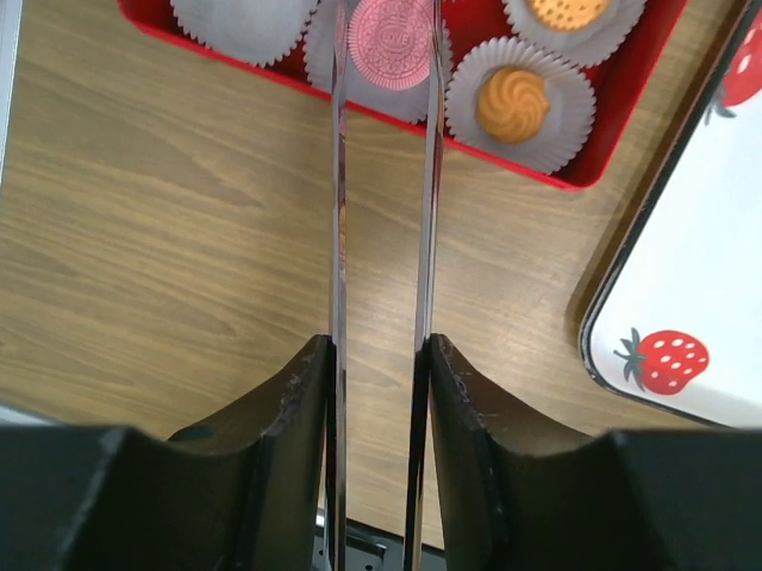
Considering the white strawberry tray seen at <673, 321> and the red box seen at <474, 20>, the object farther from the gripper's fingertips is the white strawberry tray.
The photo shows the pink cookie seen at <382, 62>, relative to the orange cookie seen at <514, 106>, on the left.
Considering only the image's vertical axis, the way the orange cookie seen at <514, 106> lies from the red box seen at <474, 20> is down.
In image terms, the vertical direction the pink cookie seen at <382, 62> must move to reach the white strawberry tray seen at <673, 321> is down.
